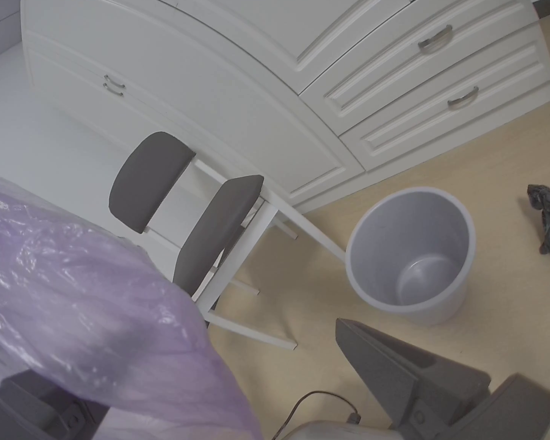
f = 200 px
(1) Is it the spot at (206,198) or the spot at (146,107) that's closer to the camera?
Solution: The spot at (146,107)
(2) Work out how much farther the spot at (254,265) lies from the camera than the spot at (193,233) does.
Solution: 45.2 cm
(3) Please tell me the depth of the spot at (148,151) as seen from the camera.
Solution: 61.0 cm
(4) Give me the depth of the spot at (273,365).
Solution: 60.8 cm
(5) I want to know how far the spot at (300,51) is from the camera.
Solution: 42.7 cm
